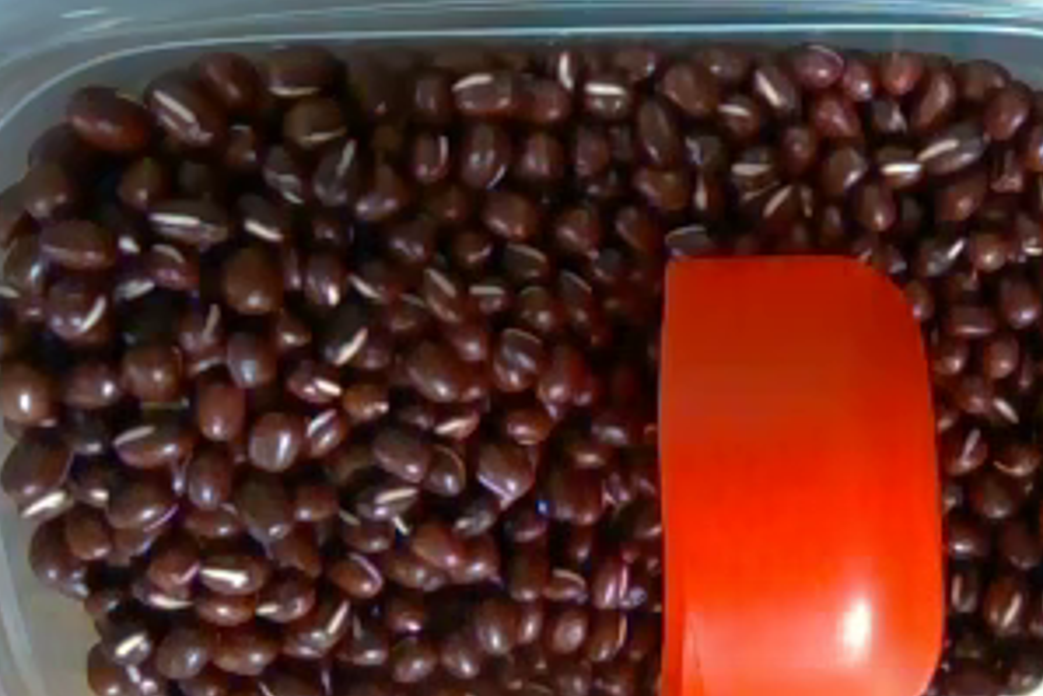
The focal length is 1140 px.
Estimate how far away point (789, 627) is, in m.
0.112
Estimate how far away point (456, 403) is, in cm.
13.3
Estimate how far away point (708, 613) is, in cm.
11.3
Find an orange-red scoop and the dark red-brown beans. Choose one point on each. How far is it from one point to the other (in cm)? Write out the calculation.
Orange-red scoop: at (803, 487), depth ~ 11.3 cm
Dark red-brown beans: at (316, 438), depth ~ 13.3 cm
Gap across the image ~ 5.5 cm
Depth gap = 13.3 - 11.3 = 2.0 cm
Straight-line distance = sqrt(gap across the image**2 + depth gap**2) = sqrt(5.5**2 + 2.0**2) = 5.9 cm
